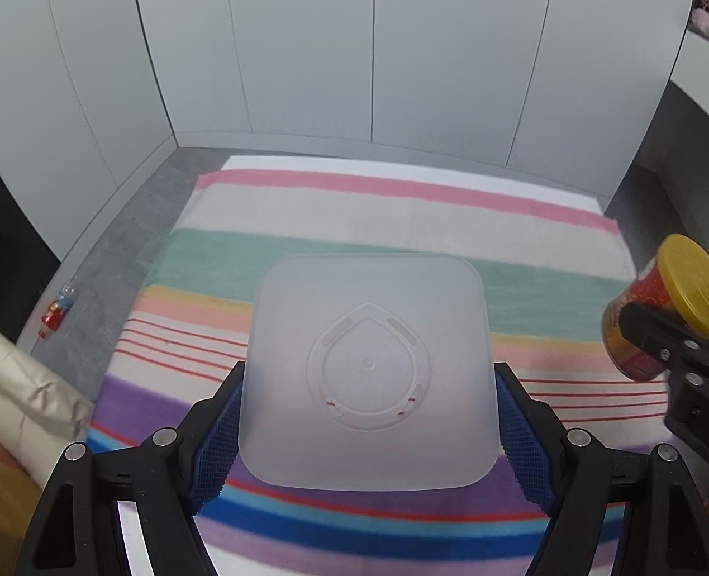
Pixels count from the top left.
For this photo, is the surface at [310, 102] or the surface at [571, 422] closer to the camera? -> the surface at [571, 422]
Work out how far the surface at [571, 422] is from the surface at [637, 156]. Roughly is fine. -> 178 cm
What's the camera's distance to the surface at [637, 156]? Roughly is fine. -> 121 cm
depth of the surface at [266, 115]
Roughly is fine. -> 110 cm
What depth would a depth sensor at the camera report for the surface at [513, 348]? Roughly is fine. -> 28 cm
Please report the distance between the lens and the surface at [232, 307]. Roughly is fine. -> 31 cm
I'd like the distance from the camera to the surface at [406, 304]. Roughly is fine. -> 11 cm
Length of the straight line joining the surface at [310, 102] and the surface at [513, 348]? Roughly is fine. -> 104 cm
